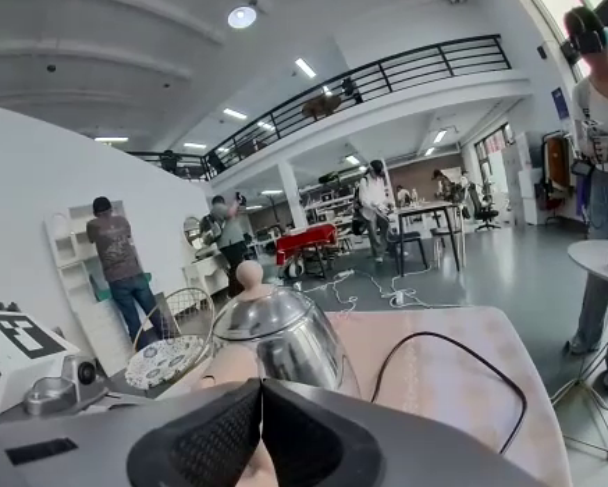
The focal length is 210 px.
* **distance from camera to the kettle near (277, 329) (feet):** 0.5
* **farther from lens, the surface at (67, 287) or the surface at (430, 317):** surface at (67, 287)
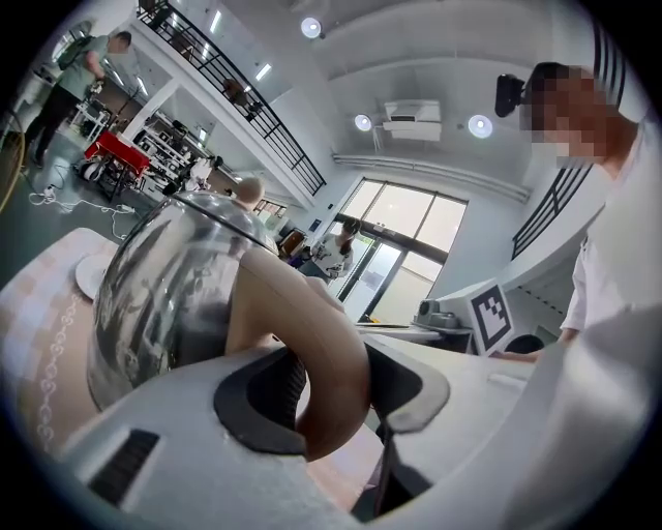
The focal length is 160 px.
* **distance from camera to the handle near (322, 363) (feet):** 0.2
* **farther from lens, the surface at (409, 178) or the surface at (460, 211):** surface at (409, 178)
